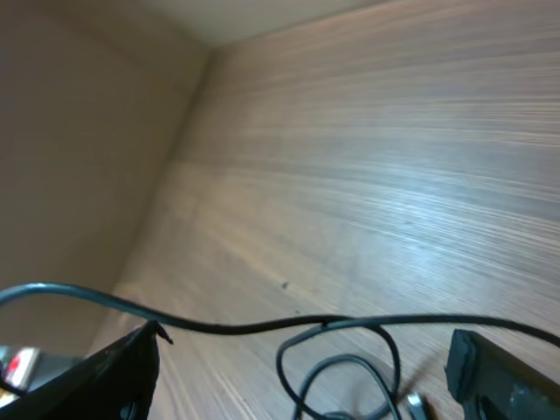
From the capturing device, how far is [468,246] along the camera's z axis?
0.956ft

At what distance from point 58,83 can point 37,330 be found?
1.707 feet

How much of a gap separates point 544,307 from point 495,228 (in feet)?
0.218

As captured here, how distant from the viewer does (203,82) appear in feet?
2.904

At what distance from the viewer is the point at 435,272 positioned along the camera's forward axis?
0.307 m

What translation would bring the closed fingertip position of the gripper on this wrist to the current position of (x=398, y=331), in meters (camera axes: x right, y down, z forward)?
(0.095, 0.070, 0.222)

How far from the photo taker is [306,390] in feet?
1.226

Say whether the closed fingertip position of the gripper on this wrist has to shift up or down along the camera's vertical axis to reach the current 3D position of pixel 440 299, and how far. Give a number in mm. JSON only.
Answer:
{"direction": "down", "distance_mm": 38}

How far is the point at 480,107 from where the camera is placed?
0.320m

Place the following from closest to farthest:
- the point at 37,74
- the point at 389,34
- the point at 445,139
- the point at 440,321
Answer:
1. the point at 440,321
2. the point at 445,139
3. the point at 389,34
4. the point at 37,74

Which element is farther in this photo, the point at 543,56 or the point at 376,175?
the point at 376,175

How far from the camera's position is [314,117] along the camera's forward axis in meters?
0.507

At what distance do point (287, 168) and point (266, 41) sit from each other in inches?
12.31

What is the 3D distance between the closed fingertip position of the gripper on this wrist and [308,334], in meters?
0.313

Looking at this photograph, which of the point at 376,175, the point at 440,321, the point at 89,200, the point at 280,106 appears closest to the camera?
the point at 440,321

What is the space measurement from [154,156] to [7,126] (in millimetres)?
271

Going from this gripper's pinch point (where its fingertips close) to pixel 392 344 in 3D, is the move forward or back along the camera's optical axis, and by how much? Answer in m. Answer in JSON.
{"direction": "forward", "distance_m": 0.220}

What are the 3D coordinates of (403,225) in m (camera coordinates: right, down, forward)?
(0.116, 0.015, 0.346)

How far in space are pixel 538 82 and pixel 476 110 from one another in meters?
0.051

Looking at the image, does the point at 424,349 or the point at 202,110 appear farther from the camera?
the point at 202,110

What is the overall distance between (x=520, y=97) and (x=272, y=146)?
0.343m

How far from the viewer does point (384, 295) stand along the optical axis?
339 mm

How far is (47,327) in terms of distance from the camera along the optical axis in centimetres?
85.6

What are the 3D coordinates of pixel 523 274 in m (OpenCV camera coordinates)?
(0.173, 0.046, 0.254)

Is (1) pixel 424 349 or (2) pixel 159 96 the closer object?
(1) pixel 424 349

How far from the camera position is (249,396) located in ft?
1.438

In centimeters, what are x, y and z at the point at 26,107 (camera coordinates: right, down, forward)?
(-48.0, -19.4, 75.2)
